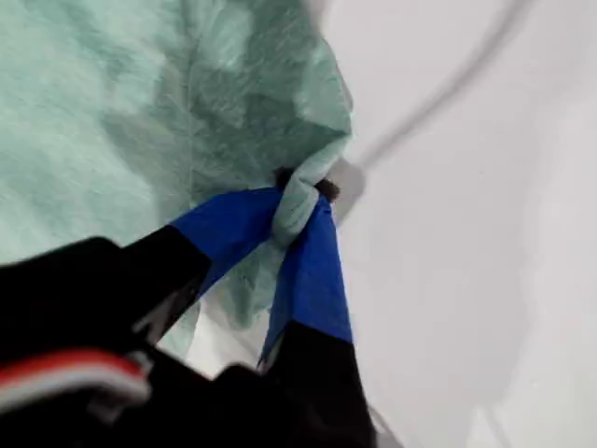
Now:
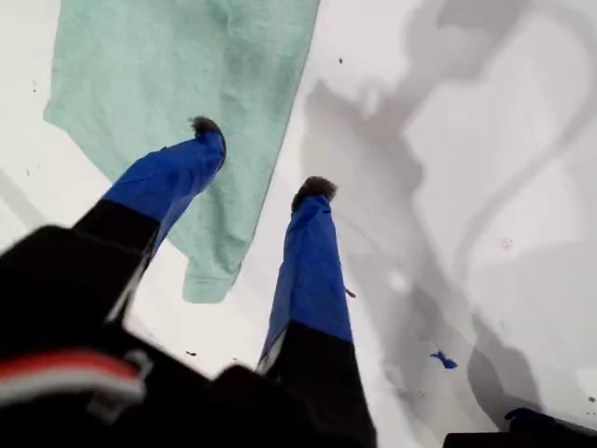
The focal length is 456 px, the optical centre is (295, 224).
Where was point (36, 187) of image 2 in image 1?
out of view
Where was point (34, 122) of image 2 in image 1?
out of view
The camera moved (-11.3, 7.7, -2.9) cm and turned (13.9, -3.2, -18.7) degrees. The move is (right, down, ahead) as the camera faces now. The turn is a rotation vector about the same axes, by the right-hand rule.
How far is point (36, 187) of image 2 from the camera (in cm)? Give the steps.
Same point in image 1: out of view, so can't triangulate
Depth by eye ≈ 41.3 cm
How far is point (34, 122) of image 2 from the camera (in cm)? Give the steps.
Same point in image 1: out of view, so can't triangulate
Depth by eye ≈ 39.5 cm
